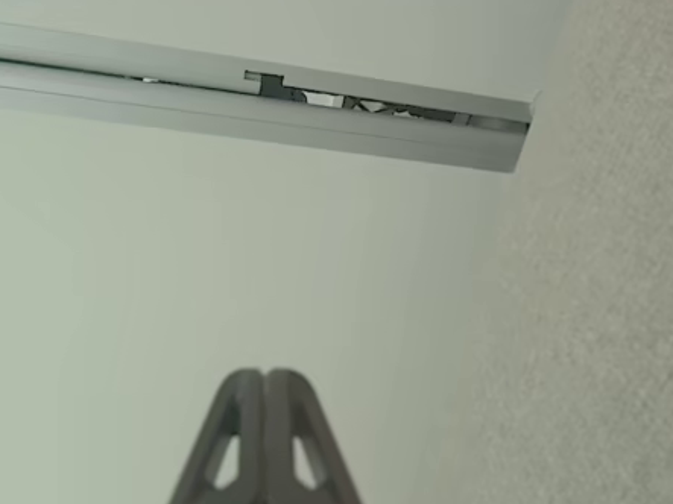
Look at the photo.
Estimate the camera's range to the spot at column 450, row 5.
0.657 m
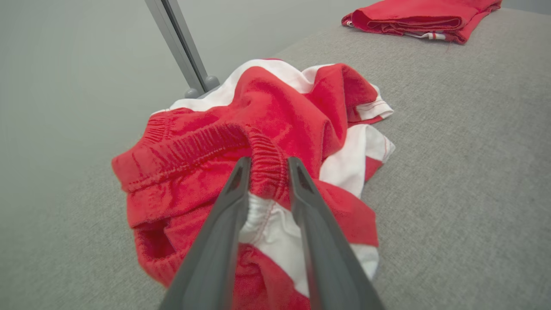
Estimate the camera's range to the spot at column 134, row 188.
0.111 m
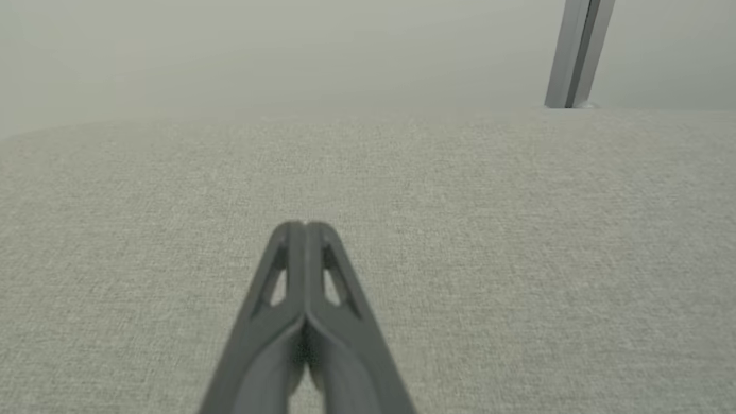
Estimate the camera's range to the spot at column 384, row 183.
0.326 m
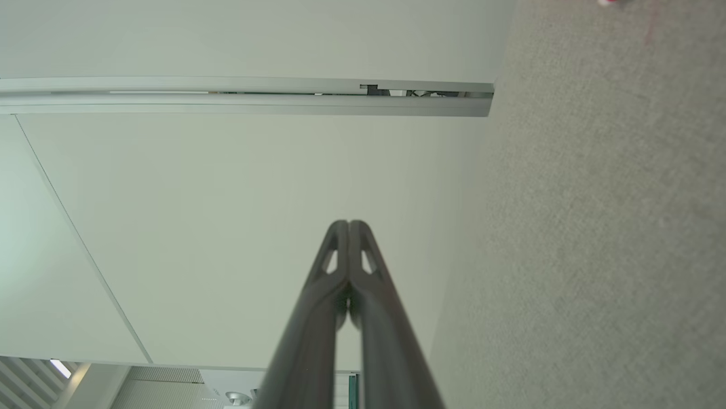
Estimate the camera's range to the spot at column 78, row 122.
0.663 m
